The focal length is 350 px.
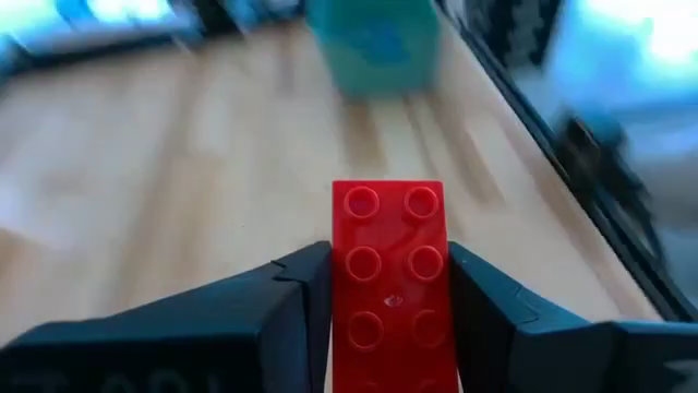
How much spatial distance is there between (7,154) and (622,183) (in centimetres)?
65.3

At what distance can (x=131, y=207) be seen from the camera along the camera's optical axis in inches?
13.69

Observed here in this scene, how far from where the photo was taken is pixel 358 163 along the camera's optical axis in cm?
34.2

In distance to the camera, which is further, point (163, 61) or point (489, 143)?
point (163, 61)

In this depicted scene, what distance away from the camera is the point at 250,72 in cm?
47.8

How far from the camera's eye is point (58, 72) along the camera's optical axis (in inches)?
22.20

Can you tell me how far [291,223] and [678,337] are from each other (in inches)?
11.26

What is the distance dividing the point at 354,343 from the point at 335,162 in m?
0.272

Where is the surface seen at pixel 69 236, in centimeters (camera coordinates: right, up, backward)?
(-27.2, -3.5, -33.5)

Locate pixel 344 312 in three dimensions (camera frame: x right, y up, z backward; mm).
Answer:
(-2, -25, -79)

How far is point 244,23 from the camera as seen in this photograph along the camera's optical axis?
56.0cm

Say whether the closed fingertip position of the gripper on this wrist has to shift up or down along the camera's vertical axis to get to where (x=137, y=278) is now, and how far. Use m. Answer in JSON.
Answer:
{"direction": "down", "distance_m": 0.047}

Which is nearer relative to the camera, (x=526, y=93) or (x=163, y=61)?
(x=526, y=93)

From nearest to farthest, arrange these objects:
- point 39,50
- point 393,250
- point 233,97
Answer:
point 393,250, point 233,97, point 39,50

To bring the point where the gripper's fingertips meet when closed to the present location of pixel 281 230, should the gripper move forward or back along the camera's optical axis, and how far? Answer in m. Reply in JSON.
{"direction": "forward", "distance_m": 0.194}

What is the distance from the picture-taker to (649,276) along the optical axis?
235 mm

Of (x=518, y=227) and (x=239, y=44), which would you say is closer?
(x=518, y=227)

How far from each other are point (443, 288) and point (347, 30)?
1.114ft

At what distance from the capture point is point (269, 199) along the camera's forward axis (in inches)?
12.95

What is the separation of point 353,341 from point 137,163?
1.298ft

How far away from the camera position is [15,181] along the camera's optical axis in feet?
1.314

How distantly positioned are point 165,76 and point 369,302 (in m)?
0.538

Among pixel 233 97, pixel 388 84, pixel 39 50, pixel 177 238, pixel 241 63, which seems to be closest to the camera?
pixel 177 238

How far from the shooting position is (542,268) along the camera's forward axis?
0.250 metres

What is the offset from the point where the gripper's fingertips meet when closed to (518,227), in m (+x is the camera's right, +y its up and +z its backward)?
(0.119, -0.002, -0.164)

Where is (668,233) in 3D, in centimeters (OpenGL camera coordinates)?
(22.3, -2.3, -24.7)

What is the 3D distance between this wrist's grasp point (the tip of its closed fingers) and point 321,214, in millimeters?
203
